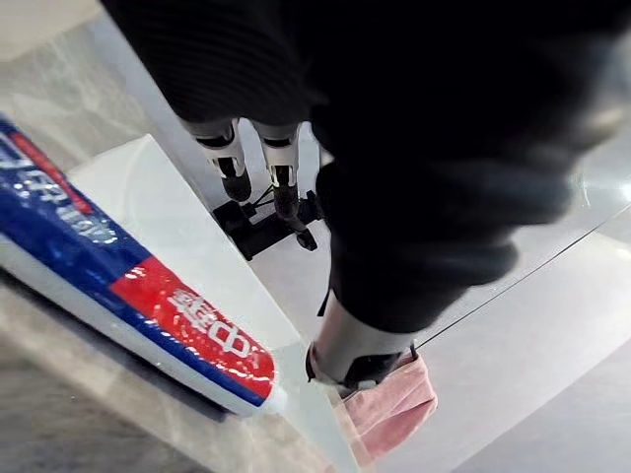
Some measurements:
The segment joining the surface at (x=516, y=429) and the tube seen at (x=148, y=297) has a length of 1.11m.
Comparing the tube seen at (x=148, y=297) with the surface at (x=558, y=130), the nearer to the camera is the surface at (x=558, y=130).
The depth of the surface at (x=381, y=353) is 0.10m.
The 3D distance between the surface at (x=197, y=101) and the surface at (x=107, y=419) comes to 0.10m.
